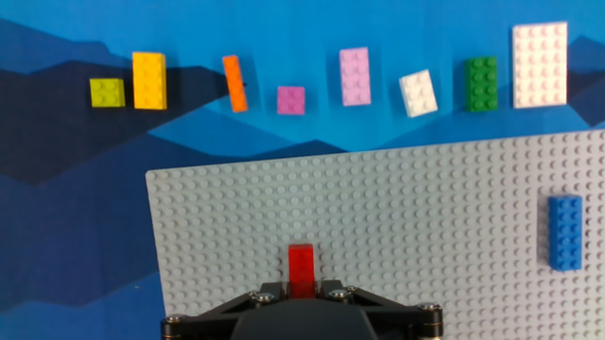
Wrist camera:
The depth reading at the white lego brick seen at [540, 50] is 261 millimeters.
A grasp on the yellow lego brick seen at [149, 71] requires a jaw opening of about 18 millimeters.
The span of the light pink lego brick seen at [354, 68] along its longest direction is 33 millimeters.
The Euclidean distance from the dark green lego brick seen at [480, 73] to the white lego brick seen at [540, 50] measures 42 millimeters.
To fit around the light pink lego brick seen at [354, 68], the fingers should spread 16 millimeters.
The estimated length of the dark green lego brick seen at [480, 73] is 31 millimeters.
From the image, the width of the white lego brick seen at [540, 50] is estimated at 33 millimeters.
